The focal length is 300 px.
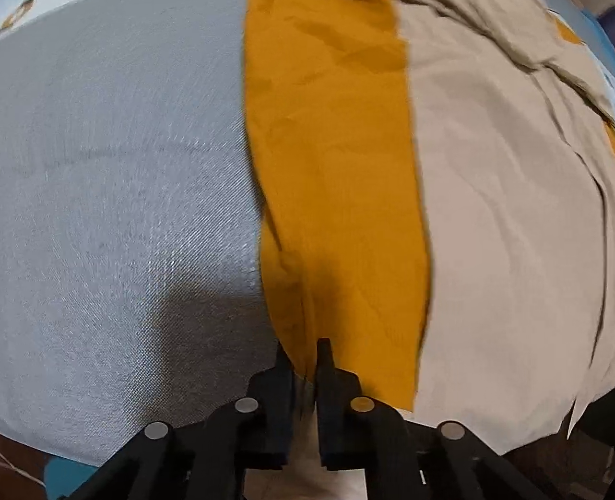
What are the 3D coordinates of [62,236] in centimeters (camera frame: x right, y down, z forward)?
(-13.8, -1.0, 12.4)

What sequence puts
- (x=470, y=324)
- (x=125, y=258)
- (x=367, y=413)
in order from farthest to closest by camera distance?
(x=470, y=324)
(x=125, y=258)
(x=367, y=413)

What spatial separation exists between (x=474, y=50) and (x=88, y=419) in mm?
405

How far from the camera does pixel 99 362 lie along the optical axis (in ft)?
0.395

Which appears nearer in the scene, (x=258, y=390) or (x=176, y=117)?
(x=258, y=390)

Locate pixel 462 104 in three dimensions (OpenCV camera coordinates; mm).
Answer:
(117, -112, 182)

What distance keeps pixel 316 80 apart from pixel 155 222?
12.1 cm

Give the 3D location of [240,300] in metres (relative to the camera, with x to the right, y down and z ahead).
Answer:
(-0.033, 0.024, 0.140)

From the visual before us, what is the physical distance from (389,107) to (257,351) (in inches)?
6.29

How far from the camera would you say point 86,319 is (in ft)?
0.400

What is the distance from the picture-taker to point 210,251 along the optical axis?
140mm

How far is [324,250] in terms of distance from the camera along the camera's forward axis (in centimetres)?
13.5

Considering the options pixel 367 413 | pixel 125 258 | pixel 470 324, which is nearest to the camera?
pixel 367 413

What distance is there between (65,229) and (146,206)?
5.4 centimetres

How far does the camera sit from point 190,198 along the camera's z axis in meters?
0.141

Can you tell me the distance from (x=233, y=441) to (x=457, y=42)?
31.3cm

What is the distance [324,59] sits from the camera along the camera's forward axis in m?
0.160

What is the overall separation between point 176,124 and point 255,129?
0.155 feet

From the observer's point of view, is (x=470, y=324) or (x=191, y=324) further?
(x=470, y=324)

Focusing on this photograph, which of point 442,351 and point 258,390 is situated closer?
point 258,390

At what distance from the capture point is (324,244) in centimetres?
13.5

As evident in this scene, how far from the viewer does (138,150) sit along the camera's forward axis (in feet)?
0.453

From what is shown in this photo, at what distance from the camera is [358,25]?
0.556ft
